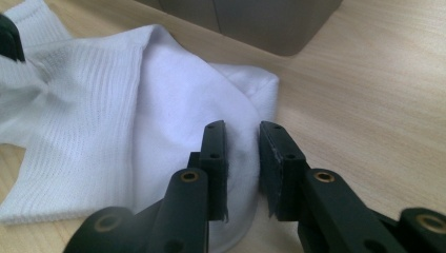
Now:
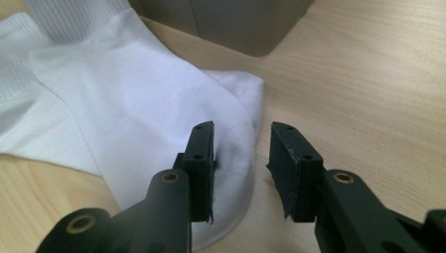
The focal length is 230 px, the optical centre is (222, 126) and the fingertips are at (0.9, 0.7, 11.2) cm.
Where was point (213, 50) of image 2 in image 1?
[233, 47]
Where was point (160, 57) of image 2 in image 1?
[168, 50]
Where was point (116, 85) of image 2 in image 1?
[120, 80]
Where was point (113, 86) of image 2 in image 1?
[117, 81]
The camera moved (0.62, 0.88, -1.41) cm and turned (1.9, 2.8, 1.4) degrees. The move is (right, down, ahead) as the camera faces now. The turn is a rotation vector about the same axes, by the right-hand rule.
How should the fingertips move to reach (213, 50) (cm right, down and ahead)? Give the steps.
Same point in image 1: (233, 47)
Lens distortion: small
Corrected for the turn = (233, 47) rotated by (-1.9, -2.8, -1.4) degrees = (220, 55)
Shift in x = 220 - 213 = 7 px, too small to triangulate
Depth ~ 17.2 cm
Right of the camera = (x - centre x) * depth / focal length = (213 - 222) * 17.2 / 230 = -0.7 cm
Down from the camera = (y - centre y) * depth / focal length = (50 - 126) * 17.2 / 230 = -5.7 cm
From the fingertips = (right, down, depth) - fingertips = (-0.7, -5.7, 17.2) - (0.9, 0.7, 11.2) = (-1.6, -6.4, 6.0) cm
Would the fingertips close on that exact spot? no
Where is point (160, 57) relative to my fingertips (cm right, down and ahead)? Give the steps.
Same point in image 1: (168, 50)
Lens distortion: small
Corrected for the turn = (168, 50) rotated by (-1.9, -2.8, -1.4) degrees = (155, 59)
Shift in x = 155 - 160 = -5 px, too small to triangulate
Depth ~ 13.8 cm
Right of the camera = (x - centre x) * depth / focal length = (160 - 222) * 13.8 / 230 = -3.7 cm
Down from the camera = (y - centre y) * depth / focal length = (57 - 126) * 13.8 / 230 = -4.1 cm
From the fingertips = (right, down, depth) - fingertips = (-3.7, -4.1, 13.8) - (0.9, 0.7, 11.2) = (-4.6, -4.8, 2.6) cm
Would the fingertips close on that exact spot? no
